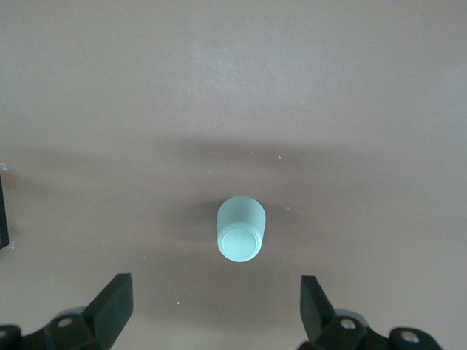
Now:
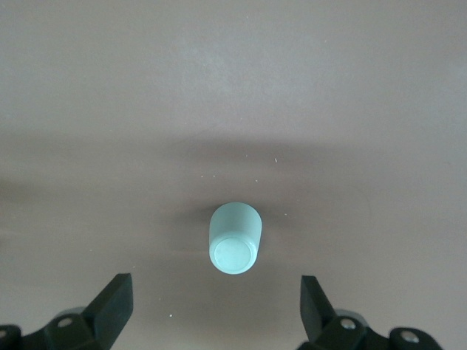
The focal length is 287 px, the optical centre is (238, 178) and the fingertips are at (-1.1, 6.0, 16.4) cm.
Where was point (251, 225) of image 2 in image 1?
[256, 217]
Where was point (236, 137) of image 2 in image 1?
[243, 135]
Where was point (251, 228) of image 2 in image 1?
[256, 219]
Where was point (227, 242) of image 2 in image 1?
[234, 231]
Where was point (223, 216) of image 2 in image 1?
[230, 208]
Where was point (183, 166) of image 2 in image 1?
[192, 162]
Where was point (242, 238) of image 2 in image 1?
[248, 228]
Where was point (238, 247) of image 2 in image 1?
[245, 236]
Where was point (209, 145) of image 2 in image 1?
[217, 142]
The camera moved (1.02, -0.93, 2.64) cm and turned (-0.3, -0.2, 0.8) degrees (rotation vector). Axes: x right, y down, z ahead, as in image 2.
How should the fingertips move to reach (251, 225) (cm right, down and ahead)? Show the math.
Same point in image 1: (256, 217)
Lens distortion: small
With the camera's turn undone = (256, 217) rotated by (0.3, 0.2, -0.8) degrees = (258, 215)
Disparity in y = 215 − 225 = -10 px
Pixels from centre = 215 − 178 = 37 px
Depth = (focal length × move down − pixels from centre × move ahead) / disparity = (287 × (-0.93) − 37 × 2.64) / (-10) = (-266.91 − 97.68) / (-10) = -364.59 / (-10) = 36.5 cm
Right of the camera = (x − centre x) × depth / focal length = (251 − 238) × 36.5 / 287 = 1.7 cm
Down from the camera = (y − centre y) × depth / focal length = (225 − 178) × 36.5 / 287 = 6.0 cm
From the fingertips = (right, down, depth) − fingertips = (1.7, 6.0, 36.5) − (-1.1, 6.0, 16.4) = (2.8, 0.0, 20.1) cm
Would the fingertips close on that exact spot? no
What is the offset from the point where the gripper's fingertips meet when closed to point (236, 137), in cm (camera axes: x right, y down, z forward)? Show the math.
Same point in image 1: (243, 135)
Lens distortion: small
With the camera's turn undone = (243, 135) rotated by (0.3, 0.2, -0.8) degrees = (243, 133)
Disparity in x = 243 − 236 = 7 px, too small to triangulate
Estimated depth ≈ 38.7 cm
Right of the camera = (x − centre x) × depth / focal length = (236 − 238) × 38.7 / 287 = -0.3 cm
Down from the camera = (y − centre y) × depth / focal length = (137 − 178) × 38.7 / 287 = -5.5 cm
From the fingertips = (right, down, depth) − fingertips = (-0.3, -5.5, 38.7) − (-1.1, 6.0, 16.4) = (0.8, -11.5, 22.3) cm
Would the fingertips close on that exact spot? no
